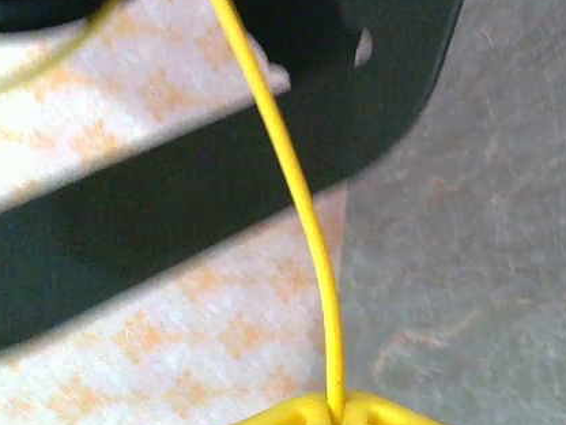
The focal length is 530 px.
> Determine whether the spool @ <104, 264> is located at a distance greater than 20 cm from the camera. Yes or no?
No
> Determine whether point <70, 251> is located at a distance greater than 5.4 cm from the camera. Yes or no?
Yes
> Determine whether point <452, 337> is located at a distance greater than 82 cm from the camera. Yes or no?
No
